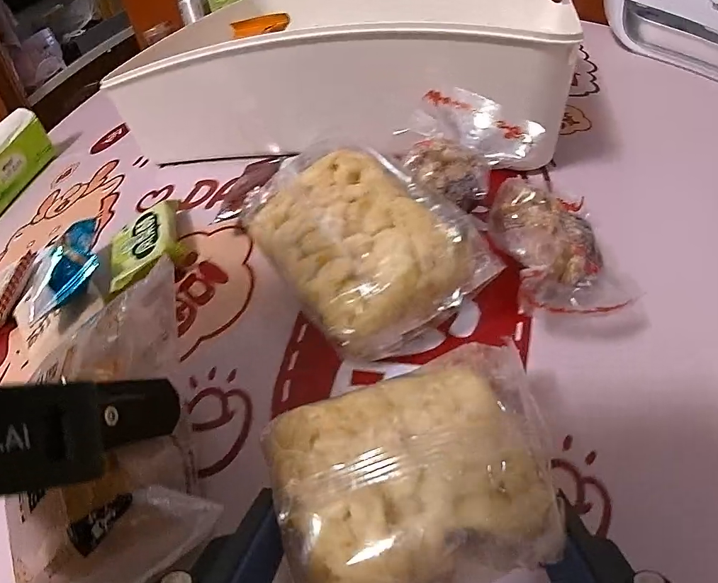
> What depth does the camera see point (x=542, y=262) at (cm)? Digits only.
14.6
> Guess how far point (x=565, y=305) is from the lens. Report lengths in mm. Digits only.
141
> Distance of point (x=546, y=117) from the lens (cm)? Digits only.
19.2
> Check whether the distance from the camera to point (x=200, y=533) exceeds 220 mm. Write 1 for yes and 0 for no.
0
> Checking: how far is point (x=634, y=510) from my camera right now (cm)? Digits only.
10.6
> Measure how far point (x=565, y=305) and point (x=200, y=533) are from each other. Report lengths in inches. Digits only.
5.7
